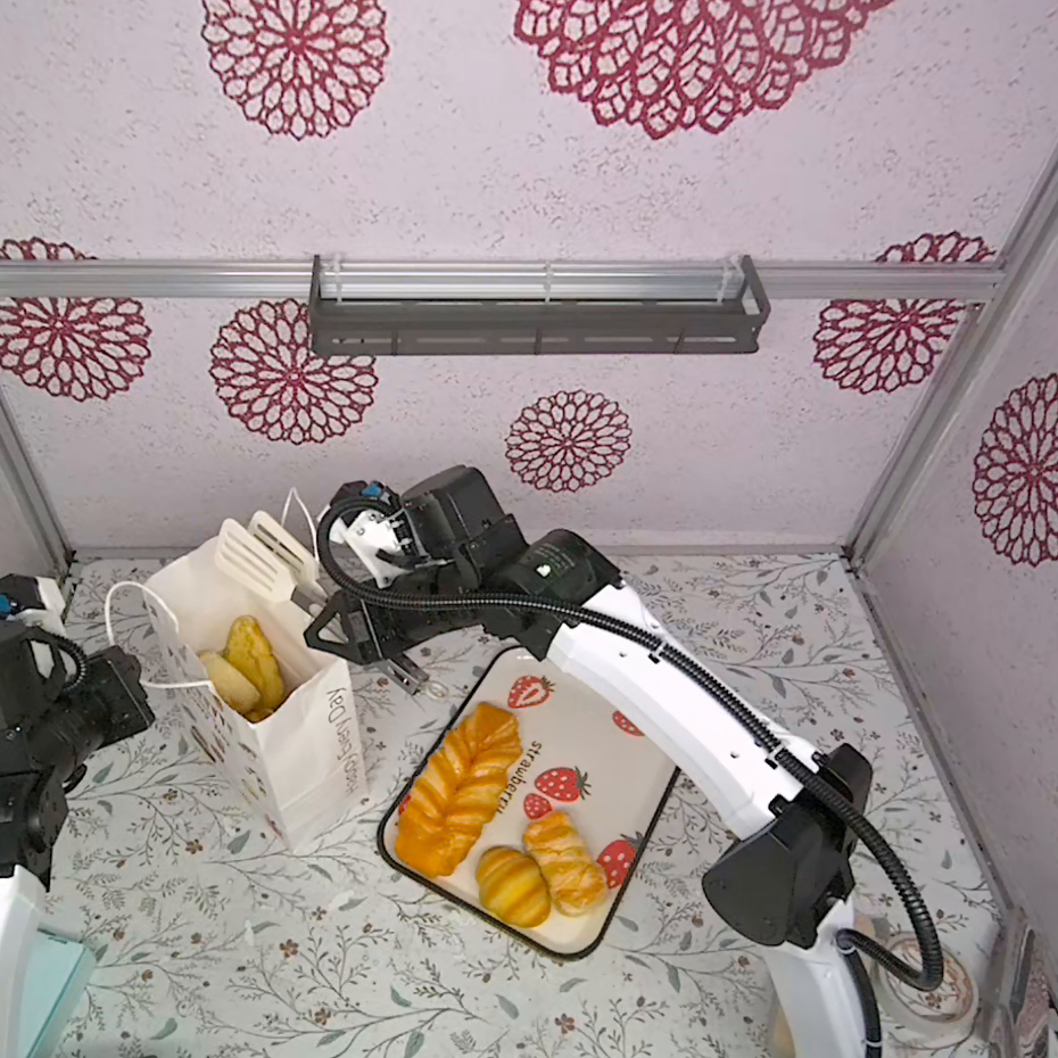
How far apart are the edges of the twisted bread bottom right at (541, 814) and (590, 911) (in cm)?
11.2
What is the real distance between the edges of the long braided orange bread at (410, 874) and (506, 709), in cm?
22.8
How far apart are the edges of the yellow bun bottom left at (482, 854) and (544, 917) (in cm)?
8.9
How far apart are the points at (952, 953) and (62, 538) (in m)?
1.228
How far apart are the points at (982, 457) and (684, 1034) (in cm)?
76.7
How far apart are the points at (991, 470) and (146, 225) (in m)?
1.019
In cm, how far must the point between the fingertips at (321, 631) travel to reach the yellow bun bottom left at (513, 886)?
33.7
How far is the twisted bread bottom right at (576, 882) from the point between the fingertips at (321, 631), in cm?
37.7
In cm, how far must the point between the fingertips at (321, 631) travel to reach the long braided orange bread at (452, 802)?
29.1
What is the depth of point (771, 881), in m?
0.521
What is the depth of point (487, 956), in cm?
87.6
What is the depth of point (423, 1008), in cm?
84.1
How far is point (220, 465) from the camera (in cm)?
117.4
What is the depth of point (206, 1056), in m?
0.813
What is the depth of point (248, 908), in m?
0.908
